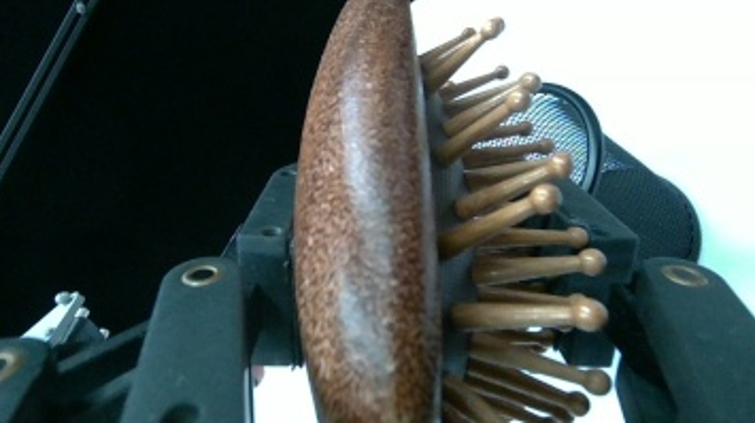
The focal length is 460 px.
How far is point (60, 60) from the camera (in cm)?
101.5
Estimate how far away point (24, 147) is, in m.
1.007
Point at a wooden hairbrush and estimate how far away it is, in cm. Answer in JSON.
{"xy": [432, 319], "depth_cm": 5.6}
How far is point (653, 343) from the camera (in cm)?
6.3
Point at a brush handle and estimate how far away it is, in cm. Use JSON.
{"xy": [362, 220], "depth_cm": 5.9}
